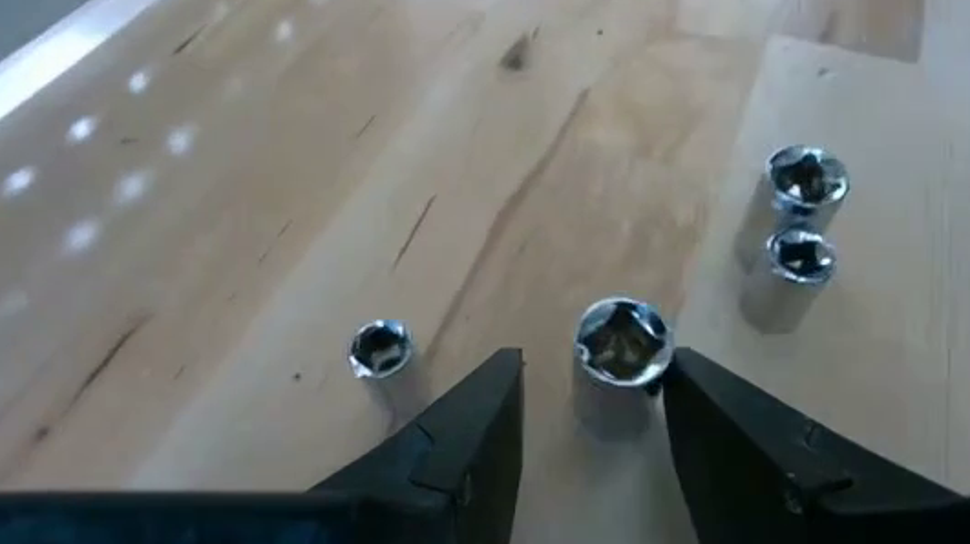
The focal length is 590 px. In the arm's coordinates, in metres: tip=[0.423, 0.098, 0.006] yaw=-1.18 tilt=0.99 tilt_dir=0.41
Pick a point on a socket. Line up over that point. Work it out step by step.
Socket: pixel (622, 342)
Where the gripper would land: (603, 376)
Error right in the image ~ 0.003 m
Error up in the image ~ 0.001 m
Image right, in the arm's axes = (cos(yaw), sin(yaw)) = (cos(-1.18), sin(-1.18)) = (0.381, -0.925)
Image up, in the arm's axes = (-sin(yaw), cos(yaw)) = (0.925, 0.381)
Move = error right * image right + error up * image up = 0.003 * (0.381, -0.925) + 0.001 * (0.925, 0.381) = (0.002, -0.002) m
New position = tip + move = (0.423, 0.098) + (0.002, -0.002) = (0.425, 0.096) m
Distance to move = sqrt(0.002**2 + (-0.002)**2) = 0.003 m
Lined up before the move (within 0.02 m)? 0.003 < 0.02, so yes
